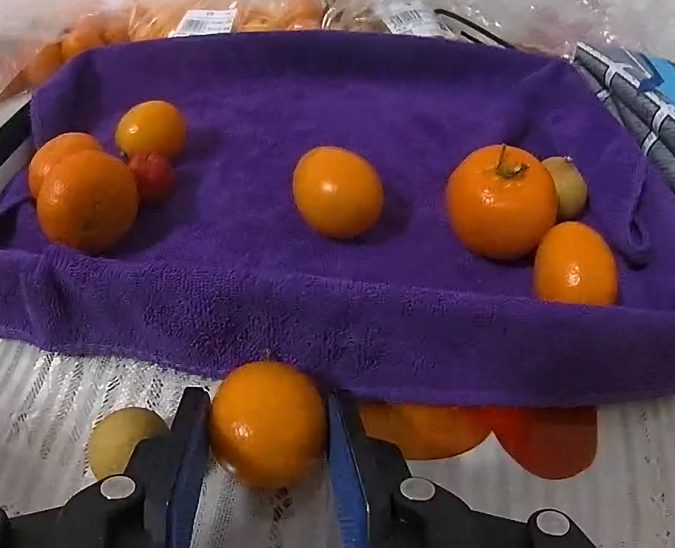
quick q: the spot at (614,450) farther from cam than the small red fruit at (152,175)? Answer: no
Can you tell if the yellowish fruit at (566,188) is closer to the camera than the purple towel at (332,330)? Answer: no
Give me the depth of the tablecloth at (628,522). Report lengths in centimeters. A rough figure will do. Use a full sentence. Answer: The depth of the tablecloth at (628,522) is 11 cm.
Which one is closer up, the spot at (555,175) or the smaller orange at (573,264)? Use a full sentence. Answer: In this photo, of the spot at (555,175) and the smaller orange at (573,264), the one closer to the camera is the smaller orange at (573,264).
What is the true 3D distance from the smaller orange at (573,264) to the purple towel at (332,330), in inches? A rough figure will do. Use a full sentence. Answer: The distance separating the smaller orange at (573,264) and the purple towel at (332,330) is roughly 3 in.
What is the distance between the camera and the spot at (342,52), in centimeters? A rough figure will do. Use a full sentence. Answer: Relative to the camera, the spot at (342,52) sits at a depth of 26 cm.
